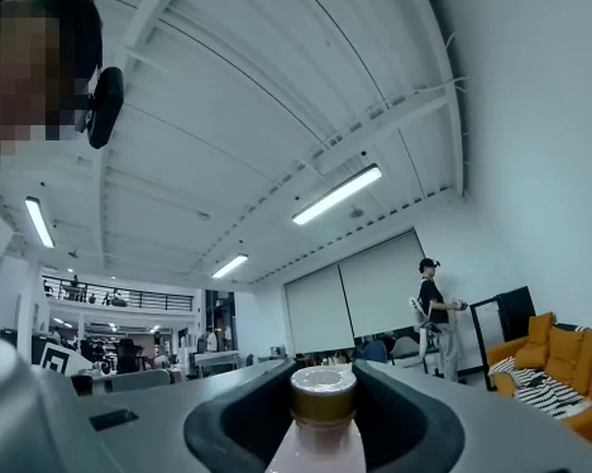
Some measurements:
Which lies at a shorter distance from the camera: the spot at (x=411, y=156) or the spot at (x=148, y=225)?
Answer:
spot at (x=411, y=156)
How much distance lies between the spot at (x=148, y=225) and the spot at (x=411, y=156), point to point in m? Leave out the unit.
Answer:
3.92
What distance is the spot at (x=474, y=247) from the camera at in m? Leave out the unit.
Answer:
2.21
